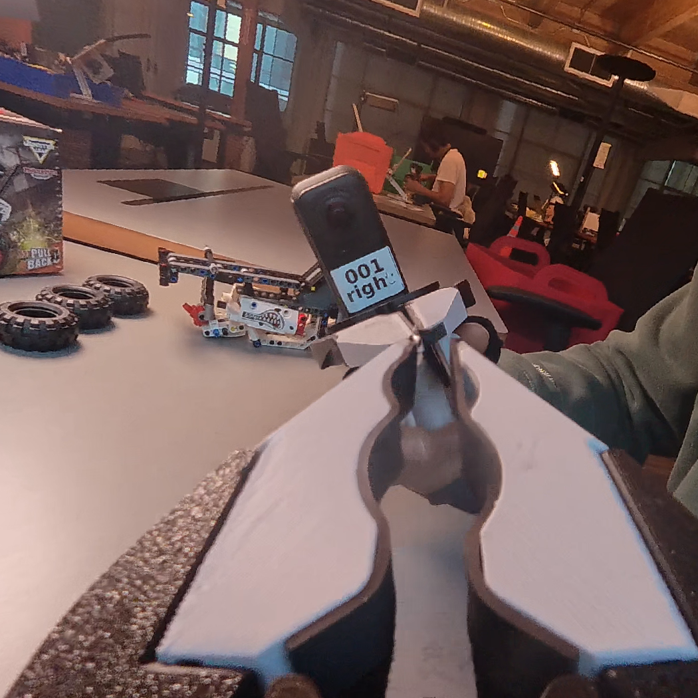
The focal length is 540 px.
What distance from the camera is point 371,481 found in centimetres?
9.2

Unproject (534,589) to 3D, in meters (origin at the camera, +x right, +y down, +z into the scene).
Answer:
(0.025, 0.033, 0.065)

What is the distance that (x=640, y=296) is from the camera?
1.132 metres

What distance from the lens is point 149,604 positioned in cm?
7.2

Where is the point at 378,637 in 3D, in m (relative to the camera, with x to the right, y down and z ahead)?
(0.004, 0.039, 0.069)

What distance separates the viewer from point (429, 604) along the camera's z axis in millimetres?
276

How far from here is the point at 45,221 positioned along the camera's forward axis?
0.614m

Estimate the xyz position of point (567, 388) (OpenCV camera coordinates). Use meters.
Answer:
(0.174, 0.034, 0.397)

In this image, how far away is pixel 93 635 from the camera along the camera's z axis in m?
0.069

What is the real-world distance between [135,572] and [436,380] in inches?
6.96

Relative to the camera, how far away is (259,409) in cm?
44.9

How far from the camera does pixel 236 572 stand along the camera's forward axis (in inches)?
2.94

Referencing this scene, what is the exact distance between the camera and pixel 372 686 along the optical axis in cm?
22.2
